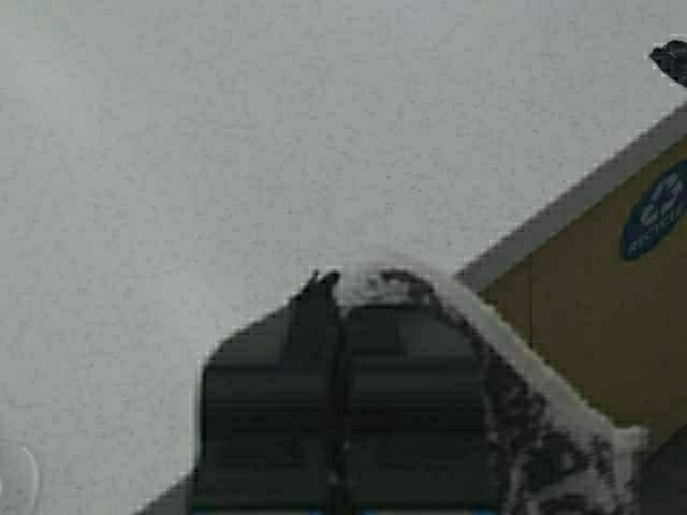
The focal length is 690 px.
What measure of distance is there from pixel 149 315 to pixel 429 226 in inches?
6.74

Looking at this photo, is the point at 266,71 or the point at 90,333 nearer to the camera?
the point at 90,333

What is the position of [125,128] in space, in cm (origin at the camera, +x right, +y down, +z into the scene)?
(-19.1, -8.9, 53.1)

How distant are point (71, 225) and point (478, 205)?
0.898 ft

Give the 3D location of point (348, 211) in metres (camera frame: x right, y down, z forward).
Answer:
(-0.016, -0.019, 0.426)

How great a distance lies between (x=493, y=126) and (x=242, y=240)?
17.7 centimetres

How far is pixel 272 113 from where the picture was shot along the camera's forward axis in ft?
1.66

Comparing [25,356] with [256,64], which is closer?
[25,356]

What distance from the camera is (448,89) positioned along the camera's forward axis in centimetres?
48.3

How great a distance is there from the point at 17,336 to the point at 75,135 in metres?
0.19

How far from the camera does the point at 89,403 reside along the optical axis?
371 millimetres

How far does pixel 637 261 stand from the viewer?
0.57 metres

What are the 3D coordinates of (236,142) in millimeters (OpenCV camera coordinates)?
(-98, -72, 492)

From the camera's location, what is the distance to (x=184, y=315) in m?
0.40

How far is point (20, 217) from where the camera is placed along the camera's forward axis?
0.49m

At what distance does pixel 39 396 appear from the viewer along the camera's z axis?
1.250 feet

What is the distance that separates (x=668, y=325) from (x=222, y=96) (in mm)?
499

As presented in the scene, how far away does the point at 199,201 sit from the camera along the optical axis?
1.507 ft

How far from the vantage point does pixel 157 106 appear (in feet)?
1.77

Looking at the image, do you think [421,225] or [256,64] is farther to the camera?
[256,64]

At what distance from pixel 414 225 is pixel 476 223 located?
3.6 centimetres
